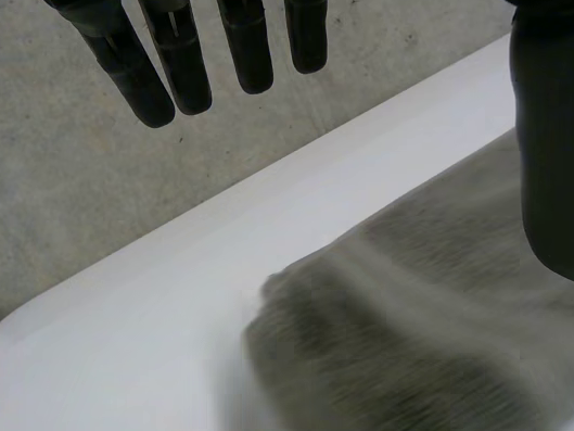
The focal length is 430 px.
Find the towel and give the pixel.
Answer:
(420,355)

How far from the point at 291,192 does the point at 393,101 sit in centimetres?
29.0

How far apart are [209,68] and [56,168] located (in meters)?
0.258

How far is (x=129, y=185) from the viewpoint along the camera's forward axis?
2.110ft

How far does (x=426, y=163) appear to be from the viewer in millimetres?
420

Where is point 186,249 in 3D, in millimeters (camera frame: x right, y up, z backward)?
(-120, -40, -519)

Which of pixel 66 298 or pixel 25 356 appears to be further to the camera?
pixel 66 298

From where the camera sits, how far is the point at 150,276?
1.618 feet

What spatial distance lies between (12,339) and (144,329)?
0.246 metres

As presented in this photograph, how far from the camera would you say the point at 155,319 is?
0.390 metres

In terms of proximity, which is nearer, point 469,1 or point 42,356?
point 42,356

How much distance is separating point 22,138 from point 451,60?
0.696 m

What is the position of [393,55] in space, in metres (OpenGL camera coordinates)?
(0.182, 0.273, -0.713)

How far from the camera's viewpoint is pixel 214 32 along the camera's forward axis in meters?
0.624

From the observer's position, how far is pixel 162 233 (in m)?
0.627

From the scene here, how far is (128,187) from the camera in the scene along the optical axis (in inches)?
25.33

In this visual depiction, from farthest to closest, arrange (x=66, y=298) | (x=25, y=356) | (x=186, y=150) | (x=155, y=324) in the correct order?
(x=186, y=150), (x=66, y=298), (x=25, y=356), (x=155, y=324)

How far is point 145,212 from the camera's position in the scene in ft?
2.163
